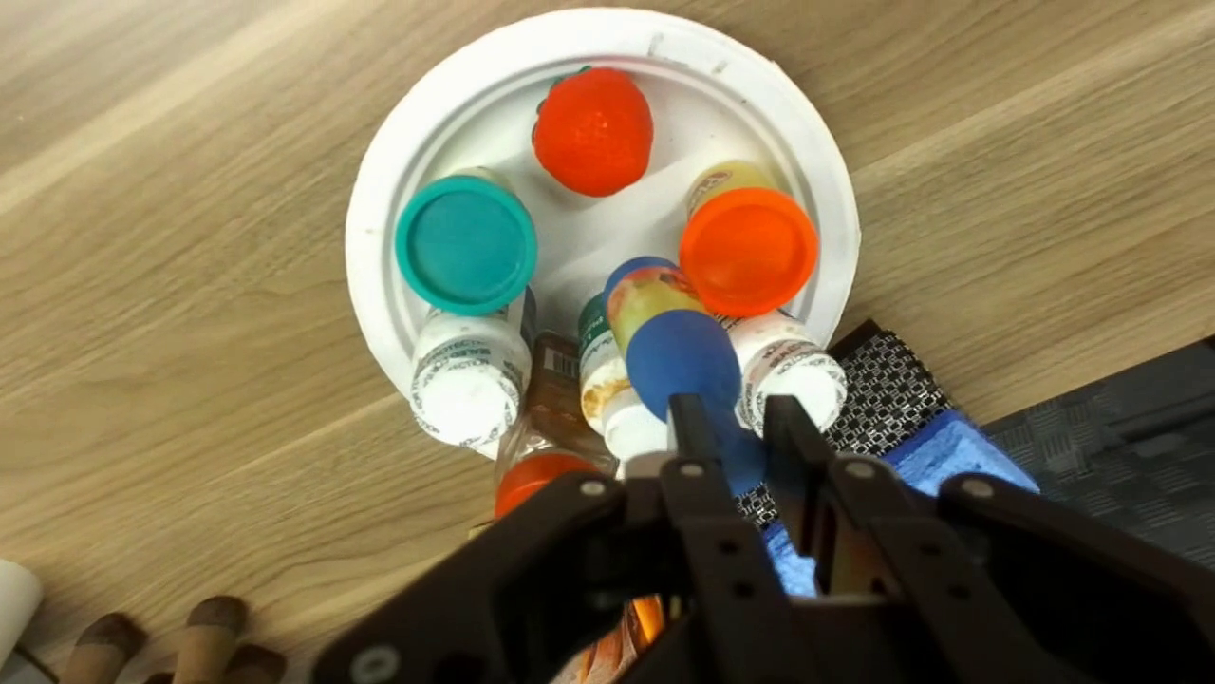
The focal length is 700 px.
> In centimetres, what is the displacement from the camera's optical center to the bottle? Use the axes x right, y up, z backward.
[1.9, -0.2, -19.3]
